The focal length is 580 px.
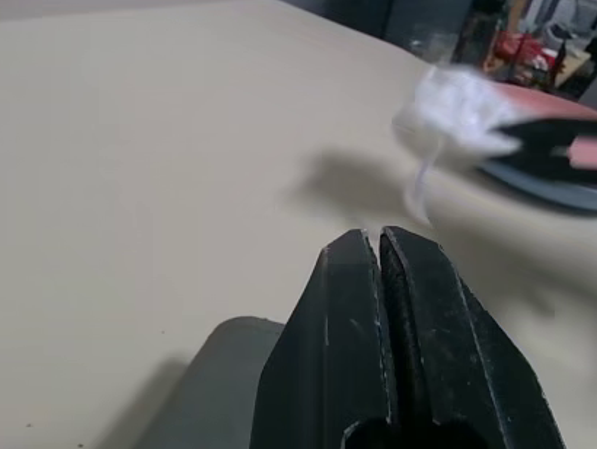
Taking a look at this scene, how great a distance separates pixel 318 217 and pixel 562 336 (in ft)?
0.450

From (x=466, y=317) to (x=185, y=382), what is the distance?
5.17 inches

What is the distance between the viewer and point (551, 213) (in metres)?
0.390

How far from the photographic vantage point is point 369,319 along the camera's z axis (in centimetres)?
6.8

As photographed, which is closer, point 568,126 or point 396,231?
point 396,231

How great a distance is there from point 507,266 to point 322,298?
0.893 feet

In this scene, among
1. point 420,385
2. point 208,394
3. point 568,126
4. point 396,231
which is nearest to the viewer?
point 420,385

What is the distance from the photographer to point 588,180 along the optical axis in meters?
0.286

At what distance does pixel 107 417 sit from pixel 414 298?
0.482 ft

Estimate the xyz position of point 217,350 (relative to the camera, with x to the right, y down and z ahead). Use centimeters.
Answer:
(-2.6, 4.0, 18.8)

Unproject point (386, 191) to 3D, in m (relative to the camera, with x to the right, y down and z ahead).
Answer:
(0.055, -0.020, 0.358)

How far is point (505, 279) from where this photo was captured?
1.008 feet

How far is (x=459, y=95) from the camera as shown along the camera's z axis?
320 millimetres

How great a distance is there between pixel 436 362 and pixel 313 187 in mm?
282

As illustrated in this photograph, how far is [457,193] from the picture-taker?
381mm

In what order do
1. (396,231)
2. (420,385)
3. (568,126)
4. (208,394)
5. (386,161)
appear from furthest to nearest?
(386,161) → (568,126) → (208,394) → (396,231) → (420,385)

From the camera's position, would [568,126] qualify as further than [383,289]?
Yes

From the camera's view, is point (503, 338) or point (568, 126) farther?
point (568, 126)

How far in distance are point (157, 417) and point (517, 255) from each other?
23.3 centimetres

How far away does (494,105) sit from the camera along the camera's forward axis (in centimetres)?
31.9

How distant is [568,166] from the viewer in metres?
0.289

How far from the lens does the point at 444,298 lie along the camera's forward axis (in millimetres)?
72

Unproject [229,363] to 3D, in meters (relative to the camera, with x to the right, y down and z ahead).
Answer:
(-0.021, 0.043, 0.182)
